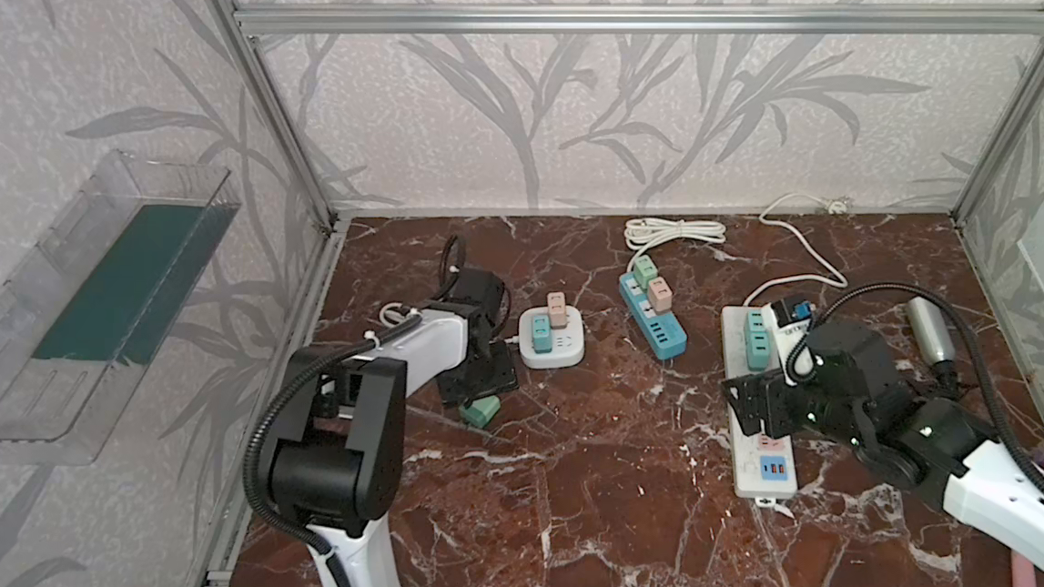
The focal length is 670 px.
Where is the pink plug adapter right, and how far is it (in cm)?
(660, 294), 103.8 cm
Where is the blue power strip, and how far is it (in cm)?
(661, 333), 104.8 cm
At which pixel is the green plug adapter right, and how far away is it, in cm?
(645, 271), 107.0 cm
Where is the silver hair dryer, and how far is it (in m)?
(932, 334), 1.043 m
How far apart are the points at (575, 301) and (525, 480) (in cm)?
31.6
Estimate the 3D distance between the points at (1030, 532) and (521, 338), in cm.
71.9
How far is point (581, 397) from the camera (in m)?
1.01
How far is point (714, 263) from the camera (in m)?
1.18
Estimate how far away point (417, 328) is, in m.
0.66
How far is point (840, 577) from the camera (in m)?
0.84
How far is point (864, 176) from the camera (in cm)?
124.0
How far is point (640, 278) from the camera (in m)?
1.08
